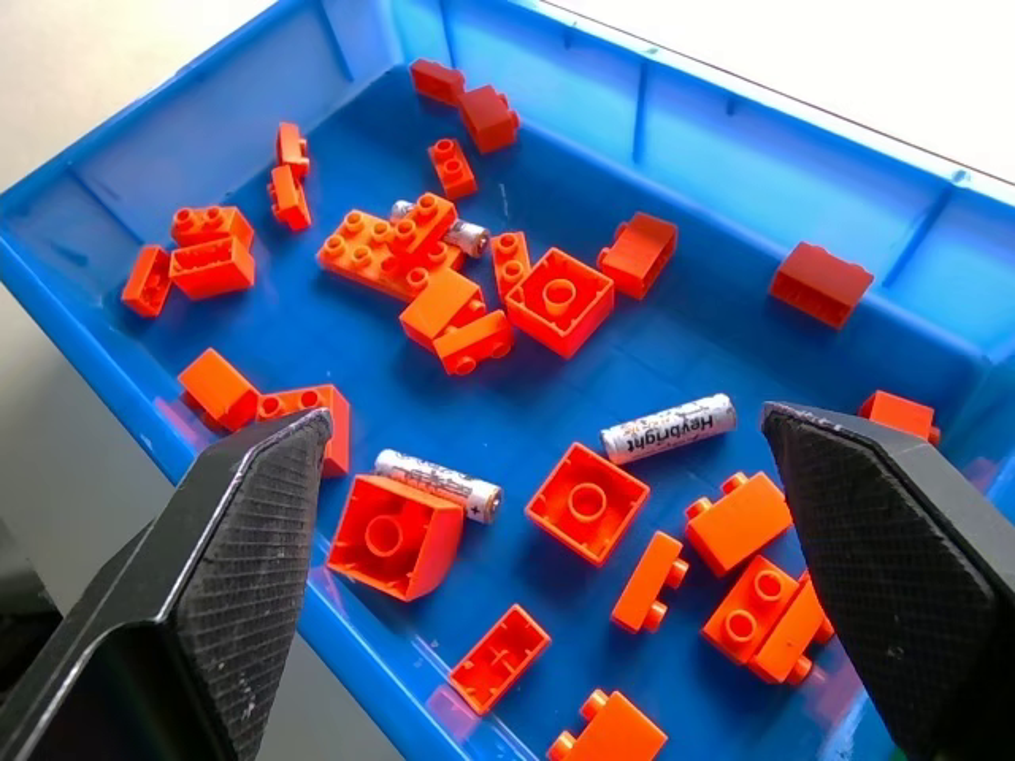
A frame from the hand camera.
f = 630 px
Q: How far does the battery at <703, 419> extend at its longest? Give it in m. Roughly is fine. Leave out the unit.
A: 0.05
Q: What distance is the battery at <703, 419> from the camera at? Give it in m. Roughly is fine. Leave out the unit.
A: 0.21
